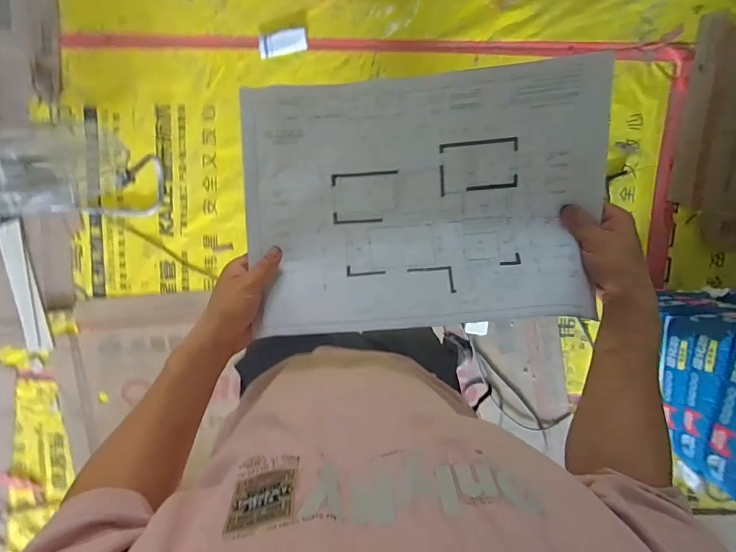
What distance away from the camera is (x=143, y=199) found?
4.478ft

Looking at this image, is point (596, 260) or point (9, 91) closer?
point (596, 260)

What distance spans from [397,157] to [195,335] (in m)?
0.300

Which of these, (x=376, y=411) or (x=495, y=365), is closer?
(x=376, y=411)

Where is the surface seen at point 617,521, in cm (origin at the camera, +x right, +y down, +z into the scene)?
(17.4, 17.2, 28.5)

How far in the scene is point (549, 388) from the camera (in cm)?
141.7

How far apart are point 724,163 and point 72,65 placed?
6.798 ft

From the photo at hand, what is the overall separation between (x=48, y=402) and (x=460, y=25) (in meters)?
1.883

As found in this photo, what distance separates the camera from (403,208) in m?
0.496

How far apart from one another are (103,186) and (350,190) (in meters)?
1.255

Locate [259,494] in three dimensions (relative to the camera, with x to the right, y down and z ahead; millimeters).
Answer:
(-70, 141, 262)

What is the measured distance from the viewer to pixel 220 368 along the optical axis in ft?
1.473

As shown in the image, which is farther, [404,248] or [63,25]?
[63,25]

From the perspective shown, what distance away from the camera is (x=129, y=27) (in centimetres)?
131.8

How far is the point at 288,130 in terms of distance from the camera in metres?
0.481

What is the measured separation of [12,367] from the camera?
1.438 meters

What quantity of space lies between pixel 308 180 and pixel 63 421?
4.979 feet

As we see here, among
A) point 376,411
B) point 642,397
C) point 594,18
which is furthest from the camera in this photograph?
point 594,18

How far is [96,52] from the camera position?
131.6cm

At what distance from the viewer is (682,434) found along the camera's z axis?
3.483ft

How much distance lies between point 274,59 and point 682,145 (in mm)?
1331

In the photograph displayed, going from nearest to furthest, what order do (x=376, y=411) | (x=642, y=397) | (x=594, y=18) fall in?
(x=376, y=411)
(x=642, y=397)
(x=594, y=18)

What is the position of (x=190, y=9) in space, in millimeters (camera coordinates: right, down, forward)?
(-566, -849, 1301)
